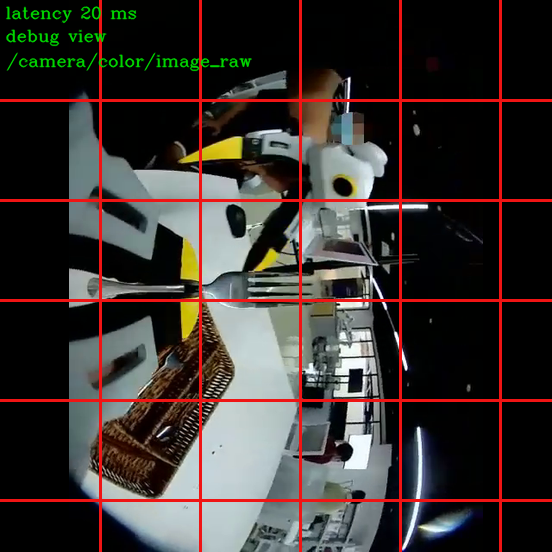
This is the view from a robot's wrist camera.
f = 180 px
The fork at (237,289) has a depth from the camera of 13 cm.
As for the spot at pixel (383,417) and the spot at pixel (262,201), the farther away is the spot at pixel (383,417).
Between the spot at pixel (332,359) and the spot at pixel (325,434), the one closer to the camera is the spot at pixel (325,434).
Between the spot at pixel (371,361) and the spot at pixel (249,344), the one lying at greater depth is the spot at pixel (371,361).
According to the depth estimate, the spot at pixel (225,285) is 13 cm from the camera.
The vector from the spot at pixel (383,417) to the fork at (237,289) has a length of 623 cm.
